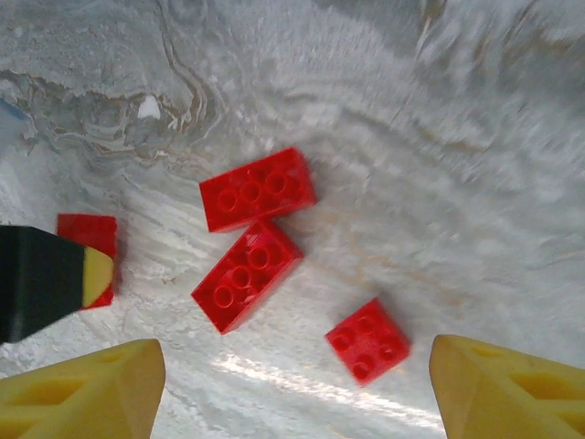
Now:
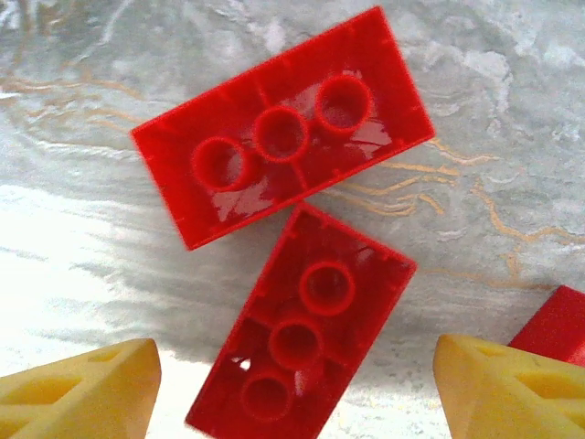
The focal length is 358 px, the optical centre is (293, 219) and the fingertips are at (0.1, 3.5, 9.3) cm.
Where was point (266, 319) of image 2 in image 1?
[231, 263]
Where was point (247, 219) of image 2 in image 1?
[233, 222]
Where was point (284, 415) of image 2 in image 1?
[228, 306]
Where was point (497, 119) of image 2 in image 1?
[361, 196]
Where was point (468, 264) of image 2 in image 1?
[336, 267]
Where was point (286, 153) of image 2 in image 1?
[253, 199]
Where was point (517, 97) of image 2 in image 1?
[372, 187]
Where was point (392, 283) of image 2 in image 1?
[284, 260]
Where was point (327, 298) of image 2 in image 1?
[257, 261]
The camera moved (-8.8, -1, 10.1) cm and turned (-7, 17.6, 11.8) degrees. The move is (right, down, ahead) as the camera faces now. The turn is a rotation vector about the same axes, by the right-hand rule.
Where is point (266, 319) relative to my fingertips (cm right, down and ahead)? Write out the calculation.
Same point in image 1: (231, 263)
Lens distortion: small
Without the rotation = (231, 263) rotated by (7, -17.6, -11.8) degrees = (117, 246)
Disparity in x = 117 - 266 = -149 px
Pixels from centre = 117 - 293 = -176 px
Depth = (focal length * move right - pixels from centre * move ahead) / disparity = (358 * (-8.8) - (-176) * 10.1) / (-149) = (-3150.4 - (-1777.6)) / (-149) = -1372.8 / (-149) = 9.2 cm
Right of the camera = (x - centre x) * depth / focal length = (266 - 293) * 9.2 / 358 = -0.7 cm
Down from the camera = (y - centre y) * depth / focal length = (319 - 219) * 9.2 / 358 = 2.6 cm
From the fingertips = (right, down, depth) - fingertips = (-0.7, 2.6, 9.2) - (0.1, 3.5, 9.3) = (-0.8, -0.9, -0.1) cm
Between the fingers? yes
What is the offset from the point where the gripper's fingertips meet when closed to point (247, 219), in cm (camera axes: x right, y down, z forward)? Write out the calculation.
Same point in image 1: (233, 222)
Lens distortion: small
Without the rotation = (233, 222) rotated by (7, -17.6, -11.8) degrees = (107, 202)
Disparity in x = 107 - 247 = -140 px
Pixels from centre = 107 - 293 = -186 px
Depth = (focal length * move right - pixels from centre * move ahead) / disparity = (358 * (-8.8) - (-186) * 10.1) / (-140) = (-3150.4 - (-1878.6)) / (-140) = -1271.8 / (-140) = 9.1 cm
Right of the camera = (x - centre x) * depth / focal length = (247 - 293) * 9.1 / 358 = -1.2 cm
Down from the camera = (y - centre y) * depth / focal length = (219 - 219) * 9.1 / 358 = 0.0 cm
From the fingertips = (right, down, depth) - fingertips = (-1.2, 0.0, 9.1) - (0.1, 3.5, 9.3) = (-1.3, -3.5, -0.2) cm
Between the fingers? no
